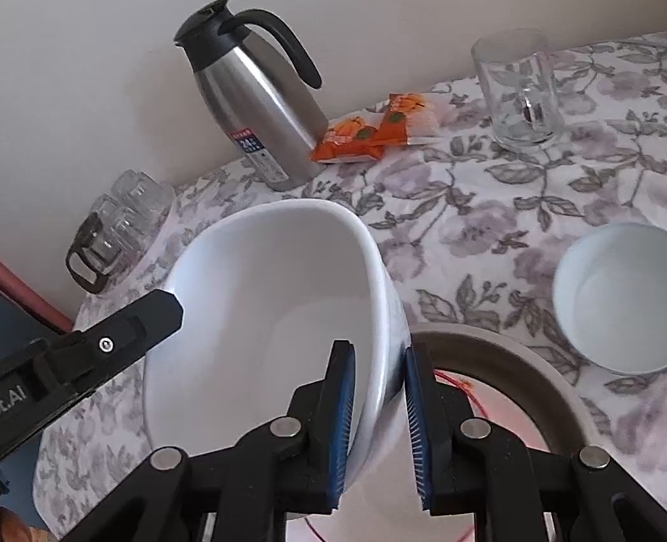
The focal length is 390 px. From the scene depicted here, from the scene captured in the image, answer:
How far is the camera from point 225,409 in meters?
0.156

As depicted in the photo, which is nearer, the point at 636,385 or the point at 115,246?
the point at 636,385

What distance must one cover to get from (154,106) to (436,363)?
66.4cm

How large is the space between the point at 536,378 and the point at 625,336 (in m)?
0.091

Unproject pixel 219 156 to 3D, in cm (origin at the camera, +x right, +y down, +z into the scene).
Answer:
(-22.4, -21.6, 71.3)

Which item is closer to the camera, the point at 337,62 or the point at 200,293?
the point at 200,293

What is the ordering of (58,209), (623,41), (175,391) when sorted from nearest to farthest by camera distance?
(175,391) < (623,41) < (58,209)

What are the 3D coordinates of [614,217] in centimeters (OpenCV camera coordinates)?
(25.0, -4.5, 28.2)

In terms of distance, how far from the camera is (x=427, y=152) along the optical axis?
1.446ft

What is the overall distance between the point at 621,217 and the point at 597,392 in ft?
0.530

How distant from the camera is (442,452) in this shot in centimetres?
7.2

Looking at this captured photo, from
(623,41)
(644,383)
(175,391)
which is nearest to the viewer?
(175,391)

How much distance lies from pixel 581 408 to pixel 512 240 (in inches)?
7.22

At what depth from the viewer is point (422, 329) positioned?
26.2 centimetres

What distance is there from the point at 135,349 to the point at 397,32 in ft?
1.776

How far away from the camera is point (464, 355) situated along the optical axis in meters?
0.243

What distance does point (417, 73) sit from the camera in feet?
1.752

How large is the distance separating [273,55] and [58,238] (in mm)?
977

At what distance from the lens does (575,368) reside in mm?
244

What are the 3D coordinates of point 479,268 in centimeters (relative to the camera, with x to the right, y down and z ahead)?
(12.9, -0.1, 33.3)

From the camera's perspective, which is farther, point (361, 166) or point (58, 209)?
point (58, 209)

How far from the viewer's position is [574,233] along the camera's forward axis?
0.977 ft

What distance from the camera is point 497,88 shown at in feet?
1.079
